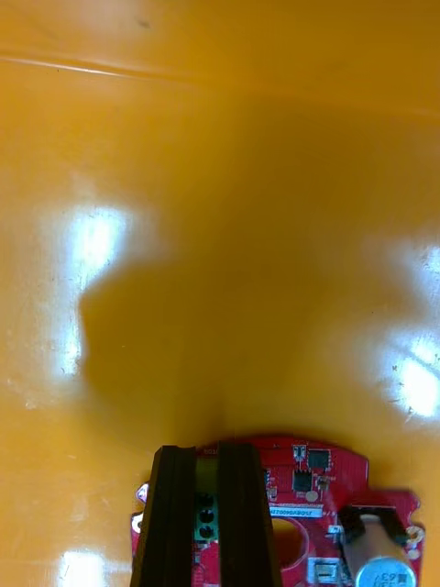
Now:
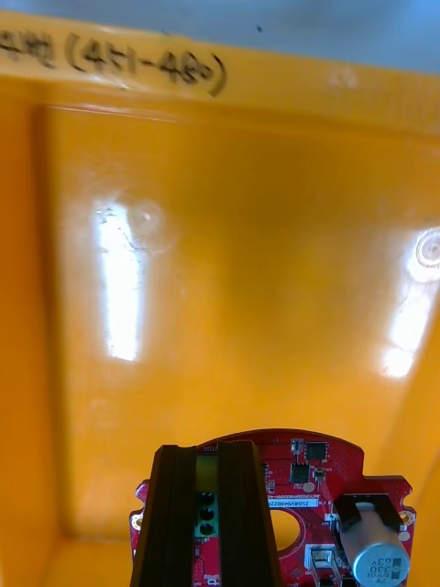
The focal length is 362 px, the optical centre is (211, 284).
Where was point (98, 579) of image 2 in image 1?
out of view
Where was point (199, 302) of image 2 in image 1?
[58, 424]
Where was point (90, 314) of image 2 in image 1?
out of view
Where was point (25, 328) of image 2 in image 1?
out of view
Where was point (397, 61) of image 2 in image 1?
out of view
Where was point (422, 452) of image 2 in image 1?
out of view
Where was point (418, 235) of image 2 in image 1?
out of view
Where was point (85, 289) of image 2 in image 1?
out of view
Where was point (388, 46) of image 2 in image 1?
out of view
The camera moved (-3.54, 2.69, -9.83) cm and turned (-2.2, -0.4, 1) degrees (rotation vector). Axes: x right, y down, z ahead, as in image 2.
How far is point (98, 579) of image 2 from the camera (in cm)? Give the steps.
Match in image 1: out of view, so can't triangulate
Depth by eye ≈ 25.4 cm
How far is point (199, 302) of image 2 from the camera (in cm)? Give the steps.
Match in image 1: (58, 424)
Lens distortion: small
Without the rotation = (58, 424) rotated by (2.2, 0.4, -1) degrees = (65, 410)
Disparity in x = 65 − 199 = -134 px
Pixels from centre = 65 − 211 = -146 px
Depth = (focal length × move right − pixels from centre × move ahead) ÷ disparity = (362 × (-3.54) − (-146) × (-9.83)) ÷ (-134) = (-1281.48 − 1435.18) ÷ (-134) = -2716.66 ÷ (-134) = 20.3 cm
